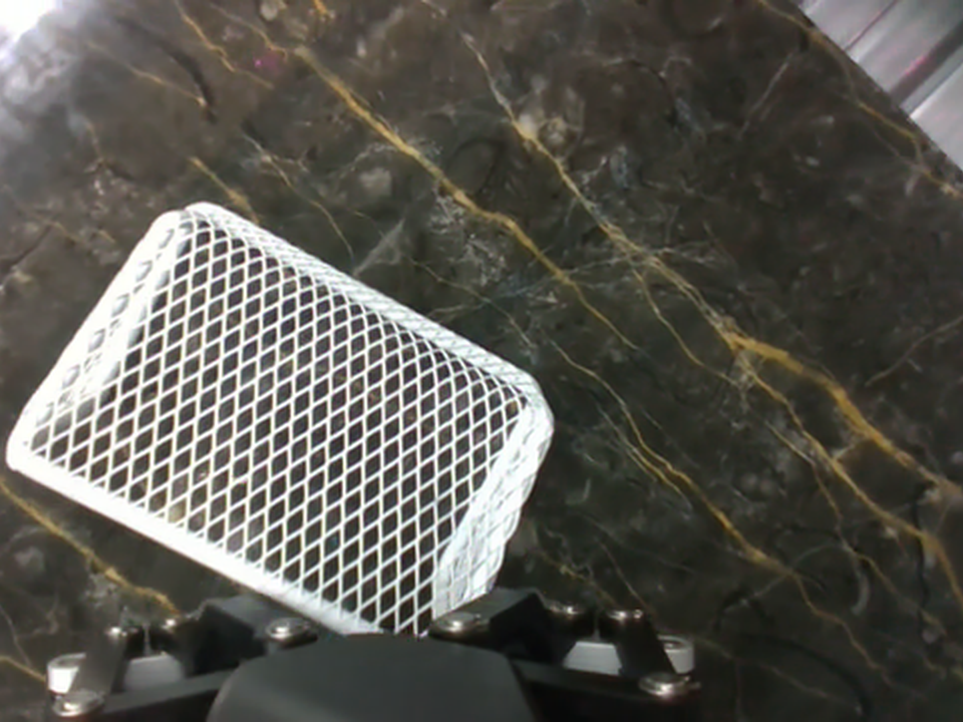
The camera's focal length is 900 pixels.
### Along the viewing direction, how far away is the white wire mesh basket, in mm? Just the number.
253

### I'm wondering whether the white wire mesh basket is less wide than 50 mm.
no

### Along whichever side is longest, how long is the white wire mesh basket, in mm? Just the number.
132

